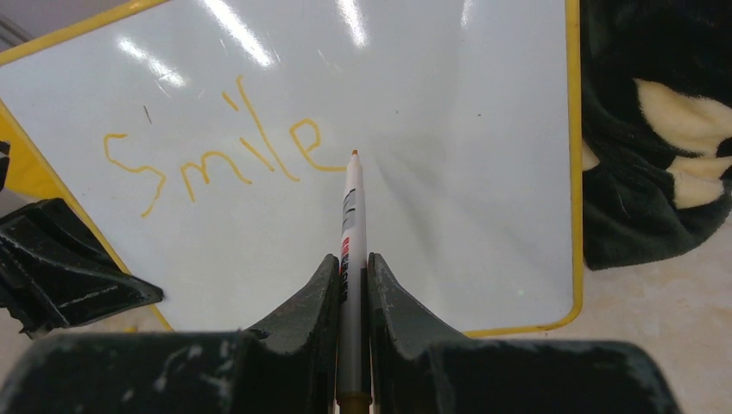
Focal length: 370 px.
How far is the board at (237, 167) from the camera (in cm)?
24.5
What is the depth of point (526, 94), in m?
0.193
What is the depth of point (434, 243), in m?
0.249
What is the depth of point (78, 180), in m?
0.267
